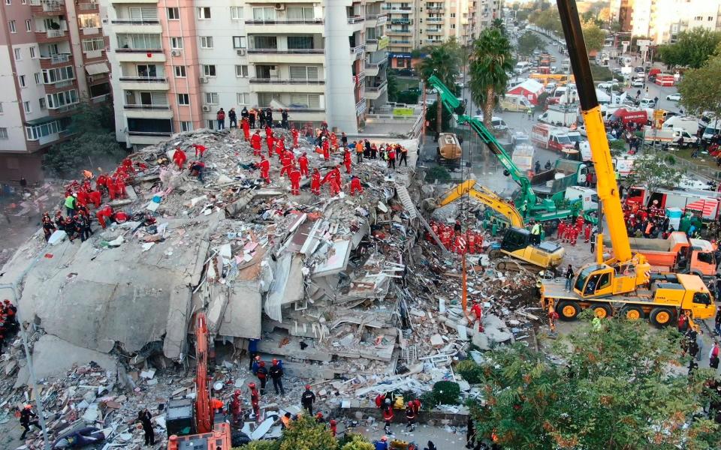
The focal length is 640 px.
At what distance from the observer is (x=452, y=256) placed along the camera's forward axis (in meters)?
28.3

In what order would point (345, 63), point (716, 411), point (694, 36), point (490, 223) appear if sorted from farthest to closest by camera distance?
point (694, 36), point (345, 63), point (490, 223), point (716, 411)

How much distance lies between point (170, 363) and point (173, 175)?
8.42m

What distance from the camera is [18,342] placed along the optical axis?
66.6 feet

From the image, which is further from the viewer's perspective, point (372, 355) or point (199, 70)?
point (199, 70)

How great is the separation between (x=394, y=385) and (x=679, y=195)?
833 inches

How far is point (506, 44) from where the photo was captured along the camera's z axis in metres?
39.7

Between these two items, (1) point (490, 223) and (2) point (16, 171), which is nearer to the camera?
(1) point (490, 223)

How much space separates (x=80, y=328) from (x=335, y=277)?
8011 mm

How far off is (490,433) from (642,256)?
1281 centimetres

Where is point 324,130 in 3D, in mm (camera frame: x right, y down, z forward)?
(-1899, -4954, 33125)

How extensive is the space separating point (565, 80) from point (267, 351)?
5803 centimetres

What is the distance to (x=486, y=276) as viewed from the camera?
1036 inches

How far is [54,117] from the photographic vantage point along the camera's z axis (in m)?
40.8

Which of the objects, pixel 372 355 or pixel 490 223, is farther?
pixel 490 223

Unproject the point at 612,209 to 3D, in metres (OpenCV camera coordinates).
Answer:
(8.53, -0.52, 21.50)

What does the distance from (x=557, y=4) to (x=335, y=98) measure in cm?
2174

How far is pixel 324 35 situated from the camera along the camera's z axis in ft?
125

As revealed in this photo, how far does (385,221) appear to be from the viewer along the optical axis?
83.7ft

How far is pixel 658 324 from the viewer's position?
72.6 ft

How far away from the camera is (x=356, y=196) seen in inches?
974

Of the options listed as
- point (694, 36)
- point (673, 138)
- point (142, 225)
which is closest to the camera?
point (142, 225)

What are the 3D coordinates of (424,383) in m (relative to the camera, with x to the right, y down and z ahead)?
(1.89, 4.67, 18.67)
